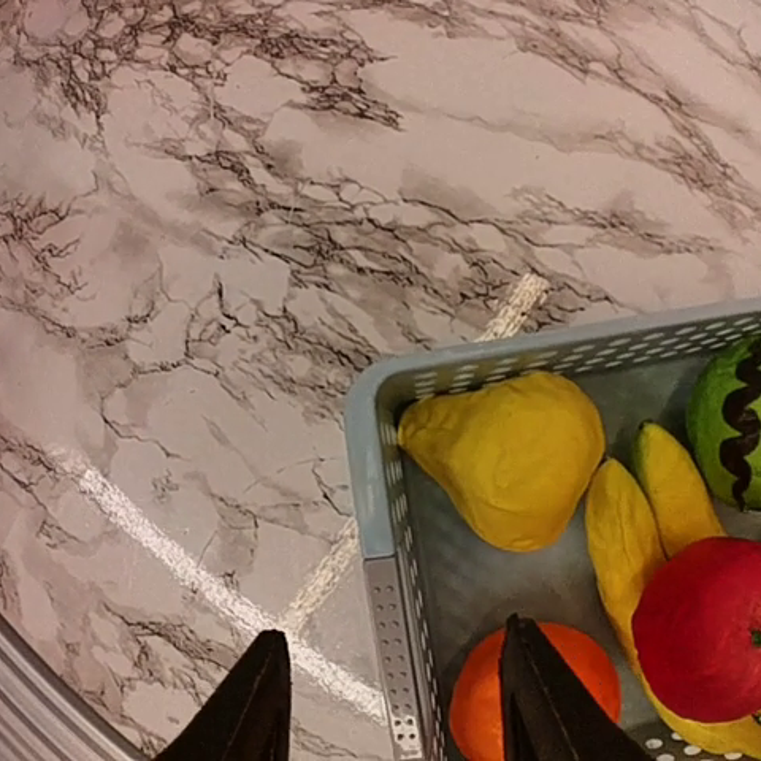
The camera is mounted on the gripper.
If the gripper's shell got scuffed by the lemon, which side, right or left in the camera's view, would the scuff least likely be on? -> Left.
Would someone who claims the banana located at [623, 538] lies left of the image centre be mistaken? -> Yes.
If this photo were flipped top to bottom, which half would the banana appear in, left or right? -> Right.
Because of the lemon, which side of the frame is the risky lane, left or right? -> Right.
